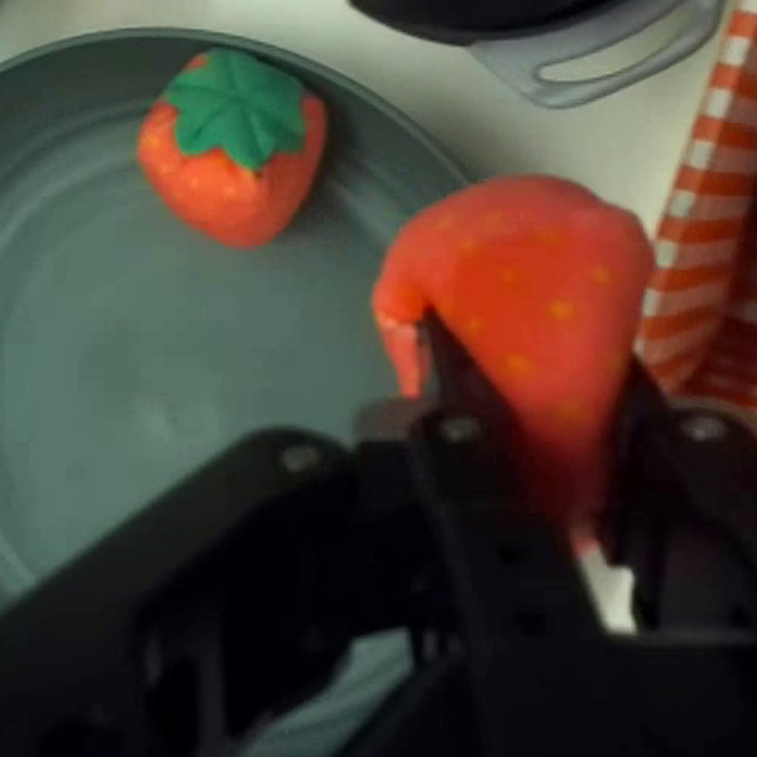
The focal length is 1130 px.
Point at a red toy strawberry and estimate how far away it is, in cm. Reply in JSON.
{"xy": [530, 280], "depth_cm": 14.8}
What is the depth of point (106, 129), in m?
0.359
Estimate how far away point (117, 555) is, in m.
0.104
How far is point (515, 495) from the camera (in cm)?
10.8
